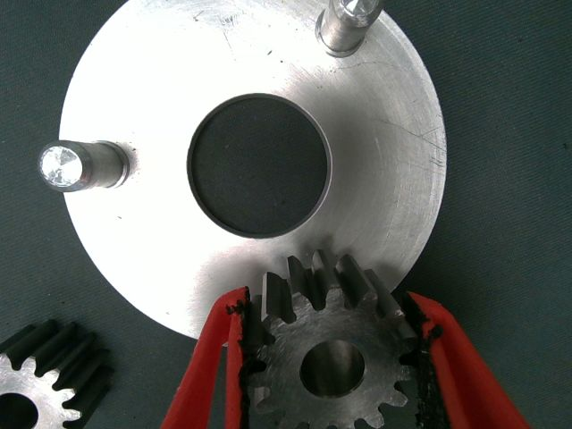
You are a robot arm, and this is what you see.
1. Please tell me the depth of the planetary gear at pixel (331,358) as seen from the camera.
Around 8.5 centimeters.
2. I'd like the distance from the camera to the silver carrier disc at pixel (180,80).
11.3 centimeters from the camera.
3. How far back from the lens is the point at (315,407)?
It's roughly 8.2 centimeters from the lens.
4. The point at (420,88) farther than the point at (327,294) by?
4.0 centimeters behind.
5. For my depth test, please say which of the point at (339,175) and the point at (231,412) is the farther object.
The point at (339,175) is the farther one.
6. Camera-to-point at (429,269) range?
13.7 centimeters, roughly.
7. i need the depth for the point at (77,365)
Close to 12.1 centimeters.
